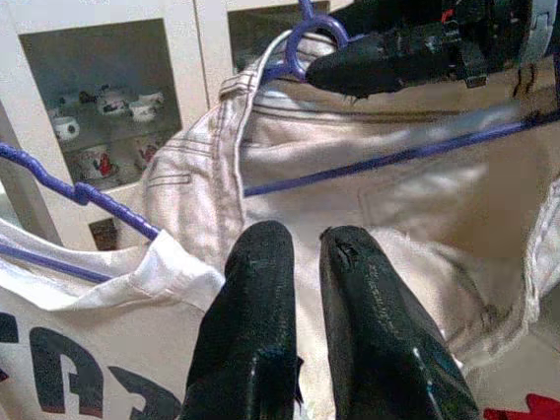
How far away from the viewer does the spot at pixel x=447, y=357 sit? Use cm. about 6.2 centimeters
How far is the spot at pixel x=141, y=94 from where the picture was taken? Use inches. about 33.5 inches
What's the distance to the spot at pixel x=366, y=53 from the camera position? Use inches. about 7.8 inches
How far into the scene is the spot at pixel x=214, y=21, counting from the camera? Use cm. about 77.0 centimeters
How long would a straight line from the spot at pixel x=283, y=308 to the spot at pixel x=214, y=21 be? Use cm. about 81.2 centimeters
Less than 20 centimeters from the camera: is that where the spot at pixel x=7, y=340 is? no
